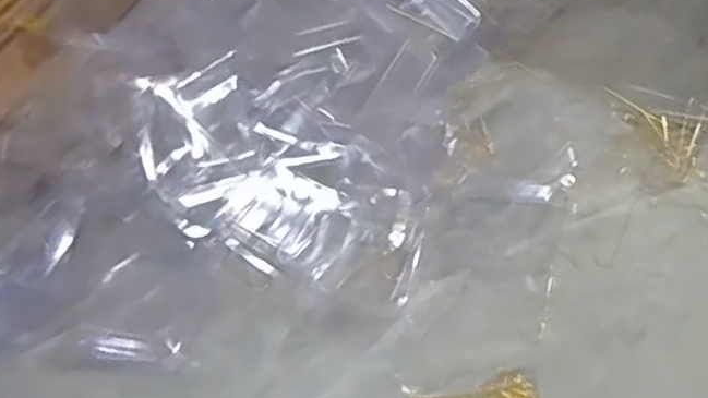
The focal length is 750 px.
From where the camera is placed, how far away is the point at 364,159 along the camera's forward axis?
529 millimetres

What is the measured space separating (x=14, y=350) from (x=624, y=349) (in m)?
0.37

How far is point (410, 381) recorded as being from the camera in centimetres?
43.8

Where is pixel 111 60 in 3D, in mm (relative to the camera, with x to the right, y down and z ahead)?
(-177, -107, 594)

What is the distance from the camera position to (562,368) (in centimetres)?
41.4

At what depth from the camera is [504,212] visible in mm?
484

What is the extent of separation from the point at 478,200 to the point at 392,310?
0.09 metres

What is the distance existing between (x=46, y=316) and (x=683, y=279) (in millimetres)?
395

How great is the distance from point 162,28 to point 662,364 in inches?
16.85

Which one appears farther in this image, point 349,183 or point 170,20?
point 170,20

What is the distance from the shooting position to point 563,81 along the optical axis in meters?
0.53

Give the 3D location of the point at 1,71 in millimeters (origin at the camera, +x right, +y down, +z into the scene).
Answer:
(-269, -104, 635)

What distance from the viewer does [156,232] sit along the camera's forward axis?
1.750ft

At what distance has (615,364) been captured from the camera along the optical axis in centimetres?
40.6

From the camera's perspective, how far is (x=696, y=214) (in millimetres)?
440

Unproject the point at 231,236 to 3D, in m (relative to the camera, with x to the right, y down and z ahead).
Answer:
(-0.076, 0.022, 0.524)

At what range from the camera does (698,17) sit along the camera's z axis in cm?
54.8

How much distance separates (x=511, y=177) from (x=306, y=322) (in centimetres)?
16.0

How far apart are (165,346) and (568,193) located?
0.27m
